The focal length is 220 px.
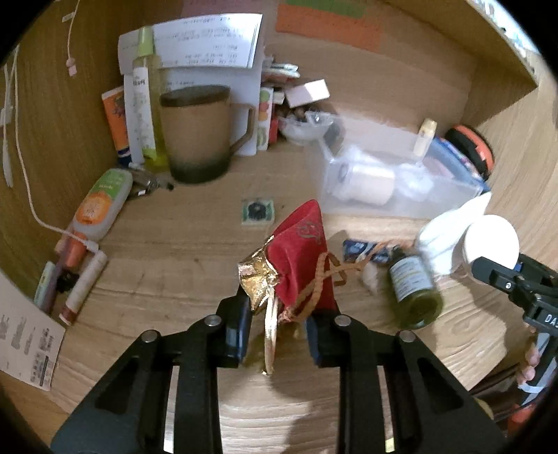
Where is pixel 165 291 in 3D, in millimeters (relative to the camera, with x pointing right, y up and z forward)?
(-94, -55, 157)

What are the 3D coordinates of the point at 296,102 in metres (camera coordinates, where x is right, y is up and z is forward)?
(0.031, 0.205, 0.315)

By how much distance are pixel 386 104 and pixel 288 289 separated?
0.48 metres

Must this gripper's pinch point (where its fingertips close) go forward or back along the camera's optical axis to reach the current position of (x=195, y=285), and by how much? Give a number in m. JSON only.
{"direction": "forward", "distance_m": 0.034}

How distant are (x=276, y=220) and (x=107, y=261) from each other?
0.611ft

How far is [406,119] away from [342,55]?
0.729 feet

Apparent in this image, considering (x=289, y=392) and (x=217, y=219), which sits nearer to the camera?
(x=289, y=392)

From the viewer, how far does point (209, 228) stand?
211mm

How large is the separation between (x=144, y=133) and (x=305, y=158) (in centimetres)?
24.9

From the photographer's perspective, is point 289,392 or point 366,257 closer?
point 289,392

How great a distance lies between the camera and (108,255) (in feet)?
0.56

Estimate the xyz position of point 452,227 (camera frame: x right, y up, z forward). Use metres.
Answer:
(0.163, -0.002, 0.152)

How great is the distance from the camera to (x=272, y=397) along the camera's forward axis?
0.11 metres

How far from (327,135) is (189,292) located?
304 mm

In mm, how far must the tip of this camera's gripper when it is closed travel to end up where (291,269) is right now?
45

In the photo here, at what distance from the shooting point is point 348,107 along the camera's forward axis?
15.34 inches

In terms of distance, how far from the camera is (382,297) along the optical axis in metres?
0.17

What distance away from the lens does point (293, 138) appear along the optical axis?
1.157 feet

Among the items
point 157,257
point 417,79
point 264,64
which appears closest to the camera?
point 157,257

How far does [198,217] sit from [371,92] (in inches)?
16.57

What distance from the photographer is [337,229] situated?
0.23 meters

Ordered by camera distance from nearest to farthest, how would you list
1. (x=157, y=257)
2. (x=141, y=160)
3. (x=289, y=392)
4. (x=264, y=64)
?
(x=289, y=392)
(x=157, y=257)
(x=264, y=64)
(x=141, y=160)

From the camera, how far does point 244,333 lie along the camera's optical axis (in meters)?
0.07

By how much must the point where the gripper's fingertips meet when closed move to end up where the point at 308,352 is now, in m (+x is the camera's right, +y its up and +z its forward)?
(0.022, -0.057, 0.004)

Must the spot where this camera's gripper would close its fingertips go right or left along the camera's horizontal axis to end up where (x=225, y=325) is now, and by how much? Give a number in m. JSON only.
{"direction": "left", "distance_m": 0.021}

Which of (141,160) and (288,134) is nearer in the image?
(141,160)

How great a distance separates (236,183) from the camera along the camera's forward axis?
26.9 centimetres
